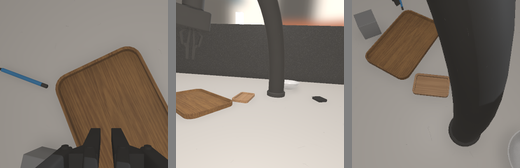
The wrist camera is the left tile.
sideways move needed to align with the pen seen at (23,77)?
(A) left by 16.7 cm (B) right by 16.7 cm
(A) left by 16.7 cm
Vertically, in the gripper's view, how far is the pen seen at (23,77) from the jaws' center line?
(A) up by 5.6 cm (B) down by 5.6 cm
(A) up by 5.6 cm
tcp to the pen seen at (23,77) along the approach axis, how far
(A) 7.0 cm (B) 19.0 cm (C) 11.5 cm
(B) 19.0 cm
